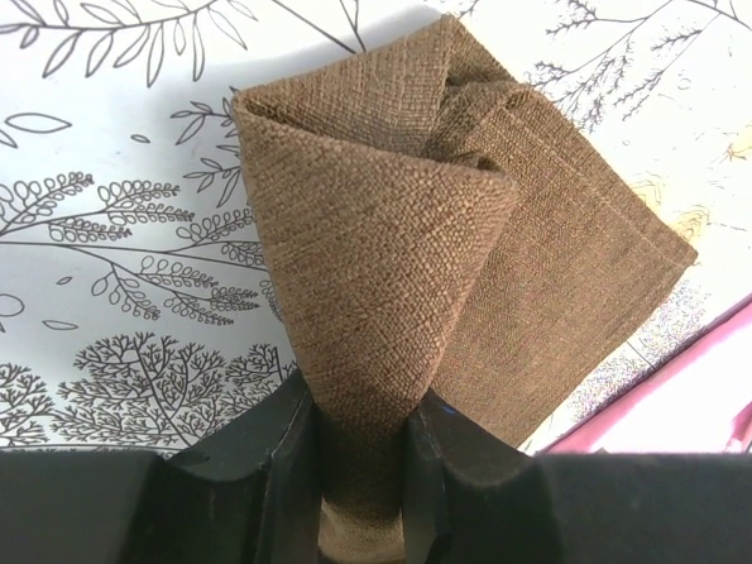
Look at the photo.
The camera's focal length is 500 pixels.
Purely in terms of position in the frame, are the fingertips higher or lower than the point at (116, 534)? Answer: Higher.
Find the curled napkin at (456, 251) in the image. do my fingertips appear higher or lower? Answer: Lower.
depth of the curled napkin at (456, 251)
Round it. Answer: Approx. 9 centimeters.
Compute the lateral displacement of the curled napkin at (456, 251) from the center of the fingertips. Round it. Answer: 2 centimeters to the right.
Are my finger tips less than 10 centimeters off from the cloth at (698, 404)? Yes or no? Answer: No.
